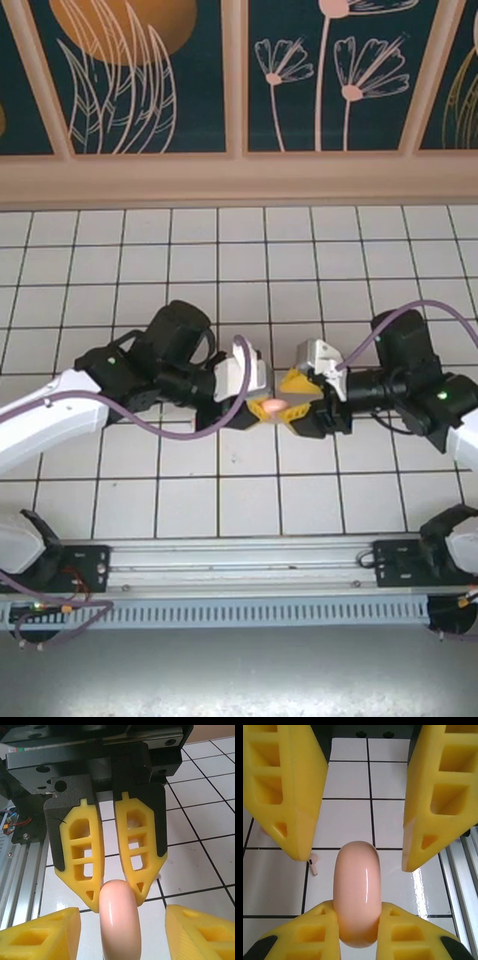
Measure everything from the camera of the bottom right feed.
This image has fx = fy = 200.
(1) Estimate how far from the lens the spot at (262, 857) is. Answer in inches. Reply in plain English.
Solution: Relative to the camera, the spot at (262, 857) sits at a depth of 12in.
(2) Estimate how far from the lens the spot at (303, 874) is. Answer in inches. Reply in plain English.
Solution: Relative to the camera, the spot at (303, 874) sits at a depth of 11in.
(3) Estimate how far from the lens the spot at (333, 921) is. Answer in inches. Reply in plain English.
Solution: Relative to the camera, the spot at (333, 921) sits at a depth of 3in.
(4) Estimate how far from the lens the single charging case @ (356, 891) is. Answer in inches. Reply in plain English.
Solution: Relative to the camera, the single charging case @ (356, 891) sits at a depth of 3in.
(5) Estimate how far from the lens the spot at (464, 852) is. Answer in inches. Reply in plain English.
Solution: Relative to the camera, the spot at (464, 852) sits at a depth of 13in.
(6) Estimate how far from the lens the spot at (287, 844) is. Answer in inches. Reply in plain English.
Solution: Relative to the camera, the spot at (287, 844) sits at a depth of 3in.
